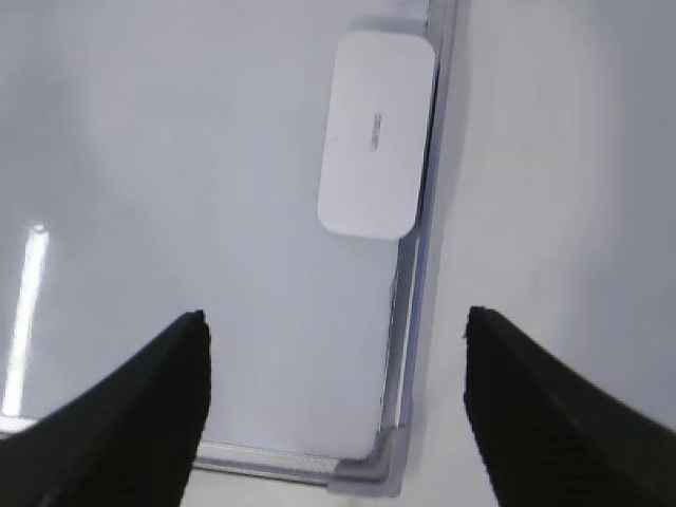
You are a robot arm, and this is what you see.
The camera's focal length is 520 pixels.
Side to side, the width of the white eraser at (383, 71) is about 2.4 in.
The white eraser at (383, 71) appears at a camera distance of 12.6 in.
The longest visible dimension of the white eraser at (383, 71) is 5.0 in.
